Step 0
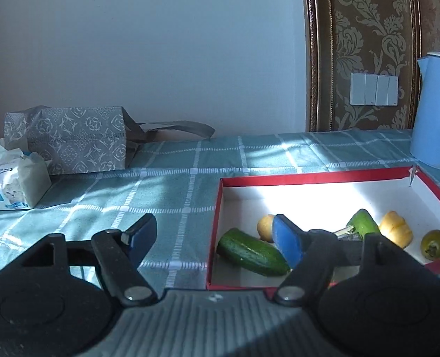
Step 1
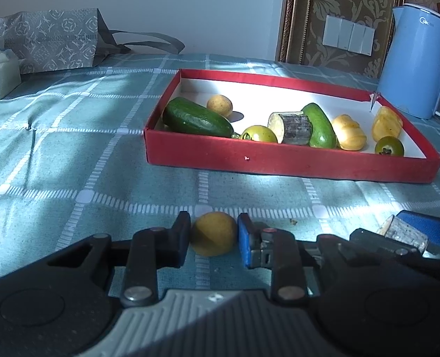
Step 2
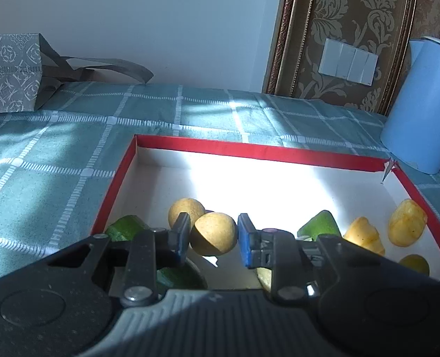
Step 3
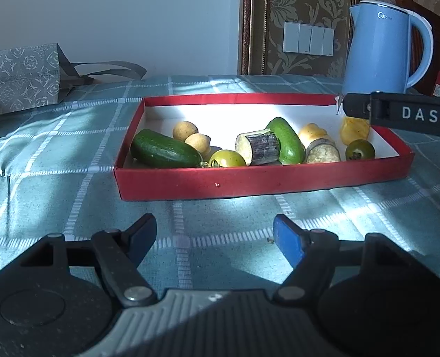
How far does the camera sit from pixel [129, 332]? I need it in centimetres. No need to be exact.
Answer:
5 cm.
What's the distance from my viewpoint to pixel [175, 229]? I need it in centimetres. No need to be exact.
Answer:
20 cm.
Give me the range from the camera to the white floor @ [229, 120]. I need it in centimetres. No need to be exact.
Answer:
35 cm.
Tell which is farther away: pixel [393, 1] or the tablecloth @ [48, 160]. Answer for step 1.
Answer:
Pixel [393, 1].
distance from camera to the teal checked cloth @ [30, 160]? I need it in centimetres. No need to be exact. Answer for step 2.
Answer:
23 cm.
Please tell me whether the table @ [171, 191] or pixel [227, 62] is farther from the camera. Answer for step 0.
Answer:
Pixel [227, 62].
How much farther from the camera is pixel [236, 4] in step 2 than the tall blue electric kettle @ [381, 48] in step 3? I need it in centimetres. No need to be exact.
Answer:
7 cm.
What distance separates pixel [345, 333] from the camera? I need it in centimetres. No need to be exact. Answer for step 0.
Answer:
5 cm.
